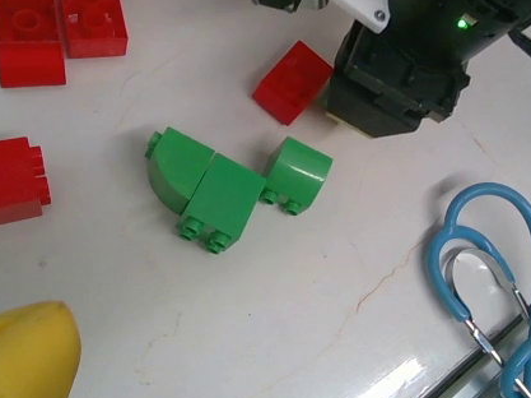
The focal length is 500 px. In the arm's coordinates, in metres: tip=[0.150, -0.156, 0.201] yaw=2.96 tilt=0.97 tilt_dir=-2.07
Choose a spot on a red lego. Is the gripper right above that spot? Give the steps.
Red lego: pixel (292, 82)
Spot straight below the gripper: (168, 362)
Error right in the image ~ 0.053 m
Error up in the image ~ 0.164 m
Image right, in the arm's axes = (cos(yaw), sin(yaw)) = (cos(2.96), sin(2.96)) = (-0.984, 0.181)
Image up, in the arm's axes = (-sin(yaw), cos(yaw)) = (-0.181, -0.984)
Move = error right * image right + error up * image up = 0.053 * (-0.984, 0.181) + 0.164 * (-0.181, -0.984) = (-0.082, -0.152) m
New position = tip + move = (0.150, -0.156) + (-0.082, -0.152) = (0.068, -0.308) m
Length of the move = sqrt((-0.082)**2 + (-0.152)**2) = 0.173 m
Lined up (within 0.02 m)? 0.173 >= 0.02, so no
